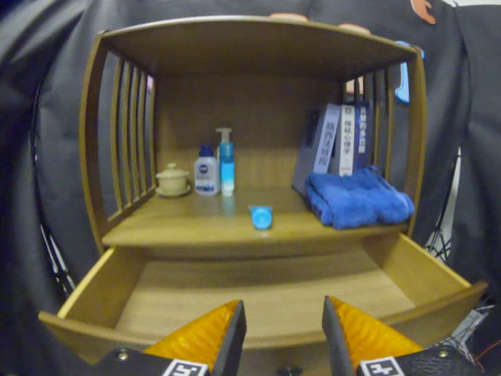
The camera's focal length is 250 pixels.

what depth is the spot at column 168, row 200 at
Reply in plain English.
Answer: The camera is 55.5 centimeters from the spot at column 168, row 200.
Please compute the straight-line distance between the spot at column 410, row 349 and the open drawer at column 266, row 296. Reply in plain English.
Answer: Looks like 35.0 centimeters.
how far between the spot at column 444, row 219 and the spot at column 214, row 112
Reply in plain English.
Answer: They're about 118.7 centimeters apart.
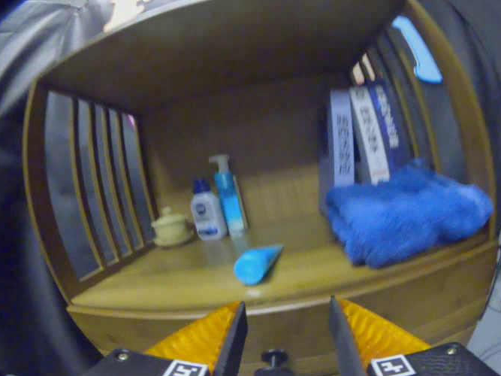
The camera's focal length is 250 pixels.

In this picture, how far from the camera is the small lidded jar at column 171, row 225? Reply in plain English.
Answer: I'd say 47.0 centimeters.
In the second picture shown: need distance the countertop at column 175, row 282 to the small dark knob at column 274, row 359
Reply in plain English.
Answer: The distance is about 16.3 centimeters.
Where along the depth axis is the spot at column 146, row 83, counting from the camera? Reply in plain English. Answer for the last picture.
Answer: Maybe 42.2 centimeters.
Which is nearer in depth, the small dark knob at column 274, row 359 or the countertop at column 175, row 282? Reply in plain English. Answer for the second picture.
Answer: The small dark knob sits closer.
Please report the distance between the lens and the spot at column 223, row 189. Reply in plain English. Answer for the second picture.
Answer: 48.1 centimeters from the camera.
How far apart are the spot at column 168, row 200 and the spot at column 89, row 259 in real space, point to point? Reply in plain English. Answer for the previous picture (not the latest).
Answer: Just about 43.0 centimeters.
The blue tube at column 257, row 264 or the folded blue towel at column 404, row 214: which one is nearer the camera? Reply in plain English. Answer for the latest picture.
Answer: Should be the folded blue towel.
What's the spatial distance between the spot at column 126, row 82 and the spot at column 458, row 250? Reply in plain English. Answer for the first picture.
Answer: Approximately 146.3 centimeters.
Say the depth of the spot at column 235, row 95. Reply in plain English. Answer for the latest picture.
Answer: 54.9 centimeters or so.
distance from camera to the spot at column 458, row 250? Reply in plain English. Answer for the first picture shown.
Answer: That's 84.1 centimeters.
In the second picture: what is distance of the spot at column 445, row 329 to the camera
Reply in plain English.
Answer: The spot at column 445, row 329 sits about 16.5 centimeters away.
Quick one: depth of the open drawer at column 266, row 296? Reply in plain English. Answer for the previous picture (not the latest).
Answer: 38.2 centimeters.
